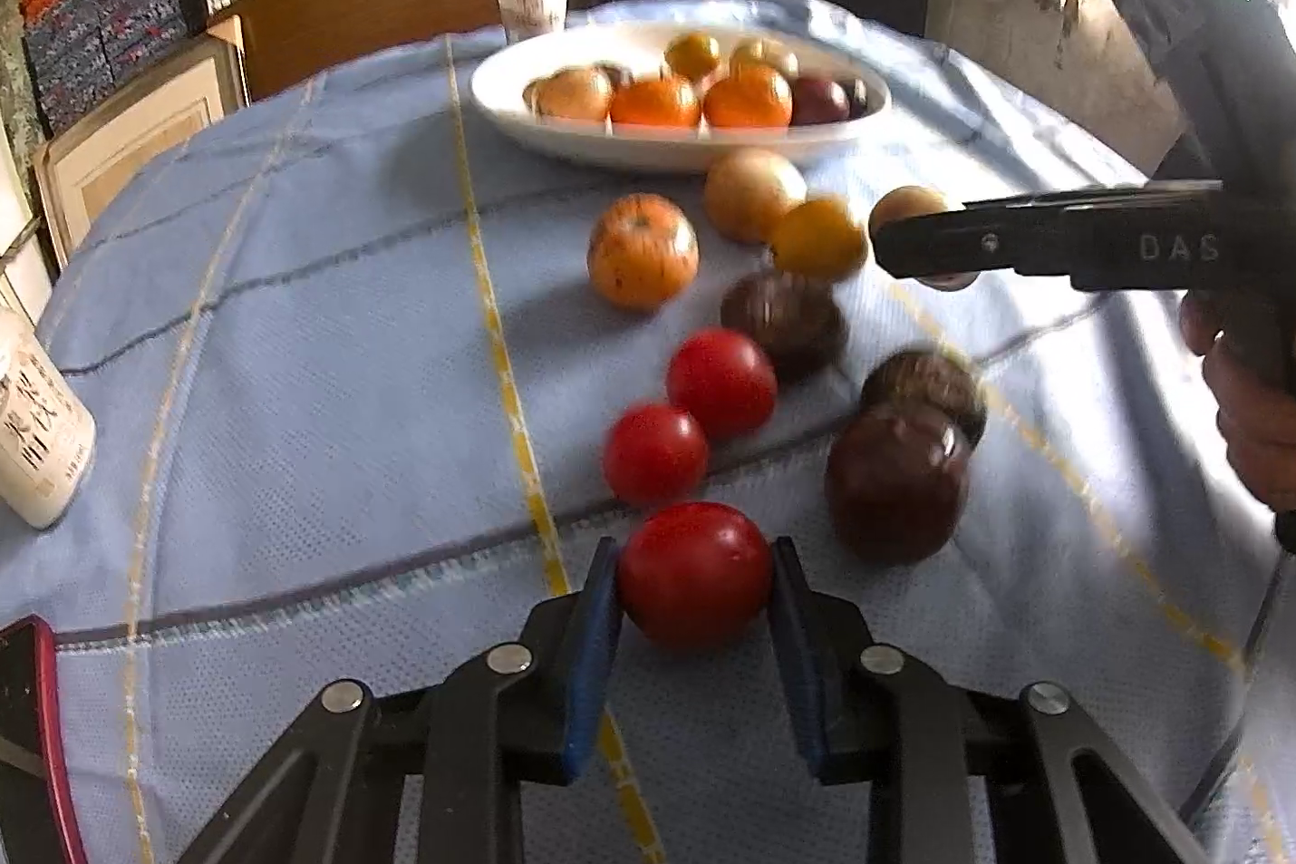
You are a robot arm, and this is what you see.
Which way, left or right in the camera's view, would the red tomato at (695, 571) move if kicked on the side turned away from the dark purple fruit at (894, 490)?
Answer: Right
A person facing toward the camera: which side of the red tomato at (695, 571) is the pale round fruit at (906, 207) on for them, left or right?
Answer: Left
